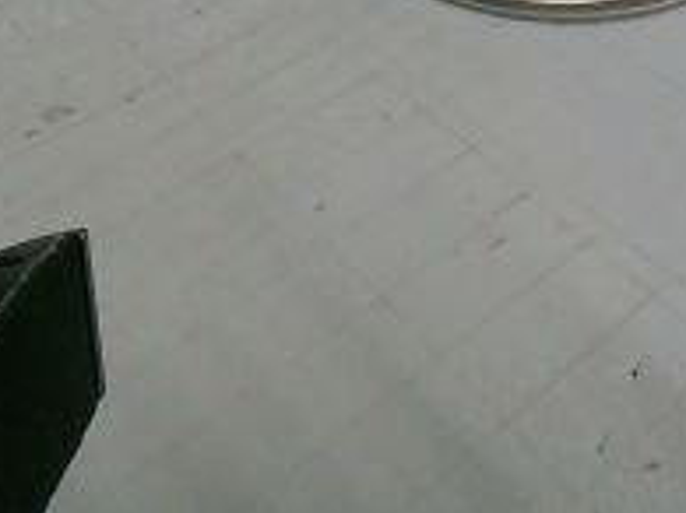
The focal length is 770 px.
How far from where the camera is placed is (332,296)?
0.18 m

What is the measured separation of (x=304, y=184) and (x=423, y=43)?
0.06 m

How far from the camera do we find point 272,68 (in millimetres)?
222

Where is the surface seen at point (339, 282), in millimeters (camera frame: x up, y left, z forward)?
(-6, 1, 179)

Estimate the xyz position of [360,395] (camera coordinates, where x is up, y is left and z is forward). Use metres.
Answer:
(-0.029, -0.004, 0.162)

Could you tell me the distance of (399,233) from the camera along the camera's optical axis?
186mm

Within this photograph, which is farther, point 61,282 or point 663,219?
point 663,219

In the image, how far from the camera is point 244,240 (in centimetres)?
18.6

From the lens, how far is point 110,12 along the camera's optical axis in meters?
0.24

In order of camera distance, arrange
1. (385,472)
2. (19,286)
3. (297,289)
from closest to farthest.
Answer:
(19,286) → (385,472) → (297,289)

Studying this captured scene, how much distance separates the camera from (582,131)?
0.20 meters

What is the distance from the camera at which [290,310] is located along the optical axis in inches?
6.87

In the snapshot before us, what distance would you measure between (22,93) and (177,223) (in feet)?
0.24

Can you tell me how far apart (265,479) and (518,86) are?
12.8 centimetres

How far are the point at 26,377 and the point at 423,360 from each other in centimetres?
10.2

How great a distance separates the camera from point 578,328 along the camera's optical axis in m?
0.17

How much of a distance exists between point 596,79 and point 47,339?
0.18 m

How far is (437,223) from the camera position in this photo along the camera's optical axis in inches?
7.39

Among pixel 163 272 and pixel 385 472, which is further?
pixel 163 272

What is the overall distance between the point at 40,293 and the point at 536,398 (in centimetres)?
11.0

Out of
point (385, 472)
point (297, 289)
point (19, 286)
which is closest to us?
point (19, 286)

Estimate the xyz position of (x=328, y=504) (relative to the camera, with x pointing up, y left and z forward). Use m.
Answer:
(-0.048, 0.003, 0.149)
